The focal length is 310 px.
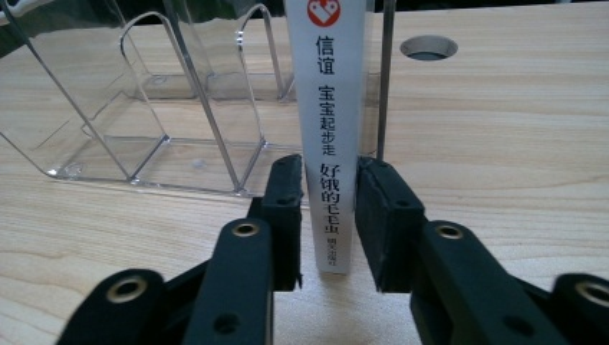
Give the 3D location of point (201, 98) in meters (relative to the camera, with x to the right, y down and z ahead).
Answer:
(-0.047, -0.034, 0.143)

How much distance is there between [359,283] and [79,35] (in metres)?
0.20

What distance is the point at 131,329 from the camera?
4.9 centimetres

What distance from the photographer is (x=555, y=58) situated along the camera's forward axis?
0.819 ft

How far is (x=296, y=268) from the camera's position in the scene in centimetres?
8.1

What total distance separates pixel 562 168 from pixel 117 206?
0.895 ft

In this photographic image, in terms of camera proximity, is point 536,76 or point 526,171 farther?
point 536,76

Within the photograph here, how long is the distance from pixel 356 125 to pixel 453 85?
199mm

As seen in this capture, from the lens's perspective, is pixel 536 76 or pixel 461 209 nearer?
pixel 461 209

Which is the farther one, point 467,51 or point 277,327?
point 467,51

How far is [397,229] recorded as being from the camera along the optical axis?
0.249 feet

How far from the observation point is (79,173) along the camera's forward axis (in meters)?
0.23

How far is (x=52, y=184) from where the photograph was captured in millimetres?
229

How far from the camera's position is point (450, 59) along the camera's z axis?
0.882 feet

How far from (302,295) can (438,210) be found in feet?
0.28

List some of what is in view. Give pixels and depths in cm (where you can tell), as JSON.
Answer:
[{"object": "thin white book", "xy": [332, 108], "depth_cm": 7.9}, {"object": "clear acrylic rack", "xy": [180, 108]}]

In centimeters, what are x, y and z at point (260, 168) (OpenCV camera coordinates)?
(-2.8, -0.2, 20.5)

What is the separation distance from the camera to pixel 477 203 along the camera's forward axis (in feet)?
0.55
